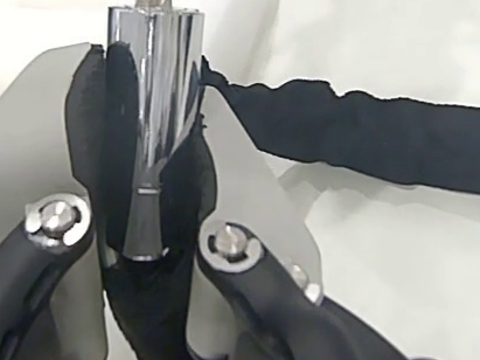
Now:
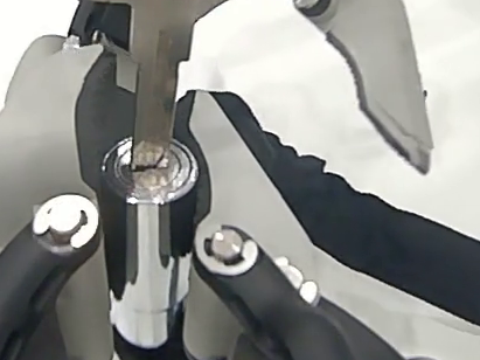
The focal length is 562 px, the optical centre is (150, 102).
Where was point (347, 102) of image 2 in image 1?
out of view
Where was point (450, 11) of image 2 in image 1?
out of view
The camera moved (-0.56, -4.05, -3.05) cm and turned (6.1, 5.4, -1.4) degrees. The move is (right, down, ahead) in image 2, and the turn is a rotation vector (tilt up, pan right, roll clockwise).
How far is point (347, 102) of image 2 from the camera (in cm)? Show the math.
Same point in image 1: out of view, so can't triangulate
Depth by eye ≈ 36.3 cm
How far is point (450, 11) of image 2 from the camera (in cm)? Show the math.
Same point in image 1: out of view, so can't triangulate
Depth by eye ≈ 41.4 cm
